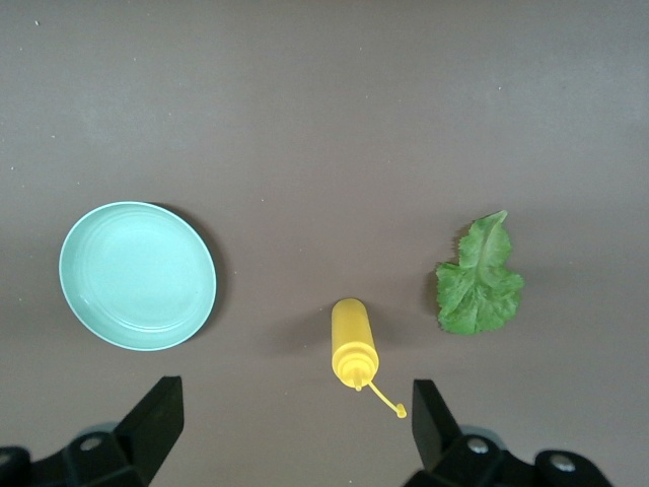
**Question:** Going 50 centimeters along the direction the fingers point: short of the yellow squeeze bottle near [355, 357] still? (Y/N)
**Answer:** N

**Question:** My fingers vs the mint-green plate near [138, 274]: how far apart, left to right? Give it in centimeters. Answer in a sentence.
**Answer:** Laterally, the mint-green plate near [138, 274] lies away from the gripper tips by 23 centimeters left.

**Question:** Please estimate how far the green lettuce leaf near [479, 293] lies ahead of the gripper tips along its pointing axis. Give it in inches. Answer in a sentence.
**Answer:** Depth-wise, along the approach, the green lettuce leaf near [479, 293] lies in front of the fingers by 14 inches.

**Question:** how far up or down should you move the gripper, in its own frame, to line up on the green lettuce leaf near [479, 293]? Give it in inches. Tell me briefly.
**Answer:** Go 2 inches down.

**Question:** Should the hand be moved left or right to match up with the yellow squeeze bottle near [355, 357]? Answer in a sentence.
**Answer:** Horizontally, the yellow squeeze bottle near [355, 357] is offset from the gripper to the right.

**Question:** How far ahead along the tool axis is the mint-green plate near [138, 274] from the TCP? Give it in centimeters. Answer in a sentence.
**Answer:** In the pointing direction, the distance still to close between the jaws and the mint-green plate near [138, 274] is 35 centimeters.

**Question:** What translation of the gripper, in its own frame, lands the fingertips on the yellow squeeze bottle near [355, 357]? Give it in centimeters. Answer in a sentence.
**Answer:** Move the gripper 4 centimeters right, 7 centimeters down and 21 centimeters forward.

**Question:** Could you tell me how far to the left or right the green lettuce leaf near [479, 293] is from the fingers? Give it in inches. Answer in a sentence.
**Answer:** The sideways correction needed to align the end effector with the green lettuce leaf near [479, 293] is 8 inches right.

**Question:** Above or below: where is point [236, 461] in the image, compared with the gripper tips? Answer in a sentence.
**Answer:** In the image, point [236, 461] is below the gripper tips.

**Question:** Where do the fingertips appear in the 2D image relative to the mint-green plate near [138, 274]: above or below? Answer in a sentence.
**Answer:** The fingertips appear below the mint-green plate near [138, 274] in the 2D image.

